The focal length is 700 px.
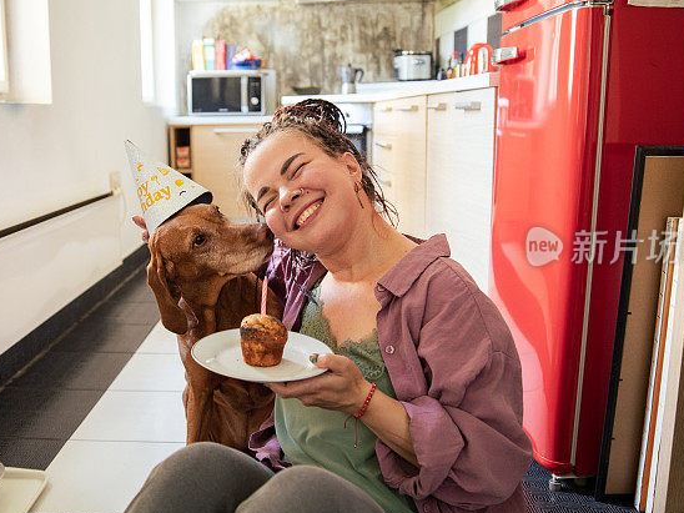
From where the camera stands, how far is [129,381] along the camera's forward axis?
105 inches

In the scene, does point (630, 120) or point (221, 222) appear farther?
point (630, 120)

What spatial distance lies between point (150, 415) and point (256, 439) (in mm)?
1203

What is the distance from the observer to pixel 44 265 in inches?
114

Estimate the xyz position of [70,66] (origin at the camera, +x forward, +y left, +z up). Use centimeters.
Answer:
(335, 132, 92)

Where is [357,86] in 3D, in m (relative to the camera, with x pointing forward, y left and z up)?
(5.73, -0.12, 1.38)

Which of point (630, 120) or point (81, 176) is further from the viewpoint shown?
point (81, 176)

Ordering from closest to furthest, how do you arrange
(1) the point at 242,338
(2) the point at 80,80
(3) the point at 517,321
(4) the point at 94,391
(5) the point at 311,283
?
(1) the point at 242,338
(5) the point at 311,283
(3) the point at 517,321
(4) the point at 94,391
(2) the point at 80,80

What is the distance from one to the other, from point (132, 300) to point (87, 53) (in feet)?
4.46

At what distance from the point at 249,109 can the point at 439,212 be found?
306 centimetres

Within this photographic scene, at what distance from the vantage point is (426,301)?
3.39 ft

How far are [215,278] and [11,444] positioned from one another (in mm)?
1155

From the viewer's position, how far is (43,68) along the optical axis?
2981 millimetres

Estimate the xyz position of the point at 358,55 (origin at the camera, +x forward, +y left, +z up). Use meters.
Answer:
(6.13, -0.14, 1.75)

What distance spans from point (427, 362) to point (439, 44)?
5245mm

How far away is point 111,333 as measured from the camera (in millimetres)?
3271

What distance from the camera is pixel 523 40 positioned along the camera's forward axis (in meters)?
2.02

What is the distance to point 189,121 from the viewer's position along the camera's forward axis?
5588mm

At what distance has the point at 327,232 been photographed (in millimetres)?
1124

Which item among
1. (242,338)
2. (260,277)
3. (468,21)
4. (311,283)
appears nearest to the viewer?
(242,338)

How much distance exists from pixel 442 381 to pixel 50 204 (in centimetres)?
257

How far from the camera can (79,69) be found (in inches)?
137

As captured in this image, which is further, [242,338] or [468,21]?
[468,21]
